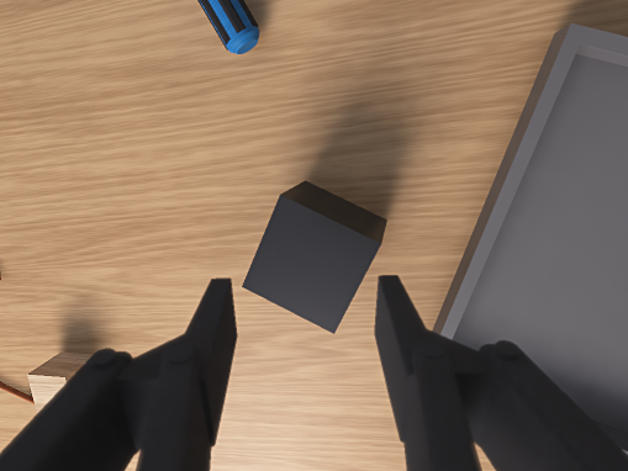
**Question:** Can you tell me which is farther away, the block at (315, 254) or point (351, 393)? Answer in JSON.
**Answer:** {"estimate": "point (351, 393)"}

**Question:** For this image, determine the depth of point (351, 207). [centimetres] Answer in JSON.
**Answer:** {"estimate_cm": 23.1}

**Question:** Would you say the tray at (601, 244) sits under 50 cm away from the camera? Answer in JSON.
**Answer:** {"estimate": true}

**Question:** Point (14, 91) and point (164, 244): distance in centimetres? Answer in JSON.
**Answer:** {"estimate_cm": 12.9}

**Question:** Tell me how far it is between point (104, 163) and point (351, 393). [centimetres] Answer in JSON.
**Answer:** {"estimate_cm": 20.6}

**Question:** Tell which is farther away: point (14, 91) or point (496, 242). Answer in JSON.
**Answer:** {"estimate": "point (14, 91)"}

